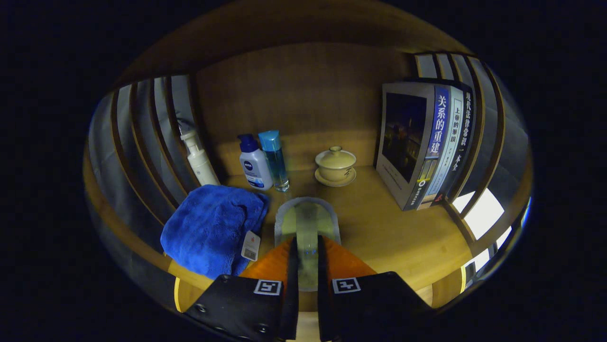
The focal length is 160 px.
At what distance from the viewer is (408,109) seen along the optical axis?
0.635 ft

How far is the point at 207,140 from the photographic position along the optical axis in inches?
13.87

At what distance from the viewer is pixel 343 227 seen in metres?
0.242

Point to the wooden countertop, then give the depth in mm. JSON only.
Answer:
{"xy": [379, 228], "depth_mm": 229}

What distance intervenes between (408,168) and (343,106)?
207 mm

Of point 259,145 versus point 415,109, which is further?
point 259,145

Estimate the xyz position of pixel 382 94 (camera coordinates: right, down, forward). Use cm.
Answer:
(17.0, -21.7, 27.6)

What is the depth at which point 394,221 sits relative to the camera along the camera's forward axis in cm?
23.6

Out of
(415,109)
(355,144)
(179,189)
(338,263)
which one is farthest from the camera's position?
(355,144)

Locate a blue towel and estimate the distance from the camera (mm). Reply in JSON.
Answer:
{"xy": [211, 228], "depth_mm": 167}

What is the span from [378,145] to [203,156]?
0.426 metres

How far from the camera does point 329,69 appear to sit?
0.831ft

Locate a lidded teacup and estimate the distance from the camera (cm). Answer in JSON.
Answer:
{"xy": [335, 166], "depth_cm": 29.9}

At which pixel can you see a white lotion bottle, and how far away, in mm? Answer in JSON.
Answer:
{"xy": [254, 166], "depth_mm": 303}

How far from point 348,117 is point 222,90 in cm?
31.2

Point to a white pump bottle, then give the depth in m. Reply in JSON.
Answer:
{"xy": [199, 161], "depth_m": 0.272}

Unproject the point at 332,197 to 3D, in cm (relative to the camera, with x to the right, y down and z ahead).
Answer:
(5.1, 4.7, 31.5)

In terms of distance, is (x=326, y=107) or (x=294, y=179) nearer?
(x=326, y=107)

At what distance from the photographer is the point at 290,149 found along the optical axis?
381 mm

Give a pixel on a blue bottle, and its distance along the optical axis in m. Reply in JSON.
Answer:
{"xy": [275, 158], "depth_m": 0.291}

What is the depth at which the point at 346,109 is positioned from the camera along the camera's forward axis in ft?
1.029

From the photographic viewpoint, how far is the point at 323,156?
0.341 m

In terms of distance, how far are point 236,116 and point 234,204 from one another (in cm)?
25.5
